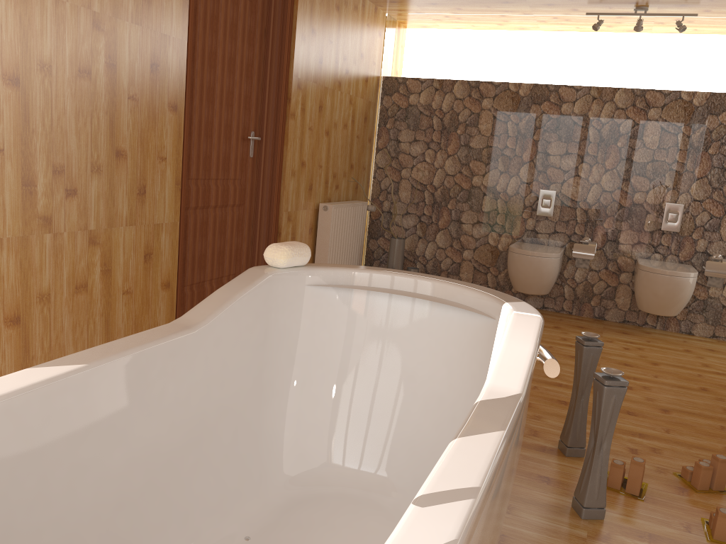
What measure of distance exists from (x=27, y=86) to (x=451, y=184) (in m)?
3.46

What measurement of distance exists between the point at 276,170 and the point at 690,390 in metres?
2.66

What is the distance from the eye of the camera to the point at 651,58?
4422 millimetres

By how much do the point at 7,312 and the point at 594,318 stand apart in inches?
156

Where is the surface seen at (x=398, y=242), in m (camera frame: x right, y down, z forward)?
(0.27, -0.23, 4.86)

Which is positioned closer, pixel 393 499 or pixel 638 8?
pixel 393 499

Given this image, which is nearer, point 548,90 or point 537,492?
point 537,492

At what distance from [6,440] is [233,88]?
2.81 meters

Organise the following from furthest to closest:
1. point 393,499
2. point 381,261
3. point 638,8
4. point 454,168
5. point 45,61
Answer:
point 381,261 → point 454,168 → point 638,8 → point 45,61 → point 393,499

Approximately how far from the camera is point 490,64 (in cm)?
483

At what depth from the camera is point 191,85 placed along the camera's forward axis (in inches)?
127

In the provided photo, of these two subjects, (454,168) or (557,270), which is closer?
(557,270)

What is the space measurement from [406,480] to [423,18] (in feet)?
13.3

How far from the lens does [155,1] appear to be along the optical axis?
266 centimetres

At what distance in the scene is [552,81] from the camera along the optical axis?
15.4 ft

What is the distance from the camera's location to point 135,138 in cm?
267

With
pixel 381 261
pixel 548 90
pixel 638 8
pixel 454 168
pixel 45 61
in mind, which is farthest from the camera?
pixel 381 261

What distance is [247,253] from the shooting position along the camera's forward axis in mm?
3952

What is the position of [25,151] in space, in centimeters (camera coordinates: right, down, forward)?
(-117, -42, 219)

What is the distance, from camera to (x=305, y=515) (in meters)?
1.76

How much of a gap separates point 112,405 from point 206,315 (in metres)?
0.37

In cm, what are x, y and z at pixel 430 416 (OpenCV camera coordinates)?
(21, 44, 193)

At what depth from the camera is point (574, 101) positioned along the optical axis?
15.2ft
